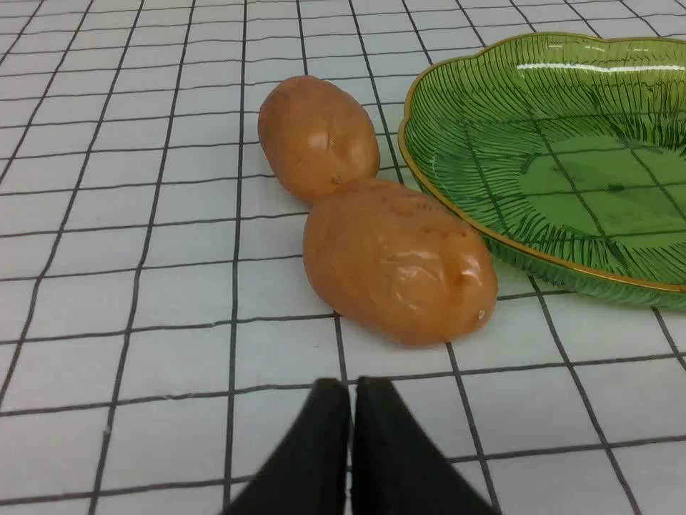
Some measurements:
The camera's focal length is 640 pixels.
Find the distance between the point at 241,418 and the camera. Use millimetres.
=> approx. 251 millimetres
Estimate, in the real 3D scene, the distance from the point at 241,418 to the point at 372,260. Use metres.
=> approx. 0.080 metres
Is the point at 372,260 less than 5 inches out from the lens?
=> no
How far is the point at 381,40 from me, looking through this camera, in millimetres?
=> approx. 528 millimetres
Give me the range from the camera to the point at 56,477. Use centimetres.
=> approx. 23.4 centimetres
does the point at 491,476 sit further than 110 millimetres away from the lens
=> yes
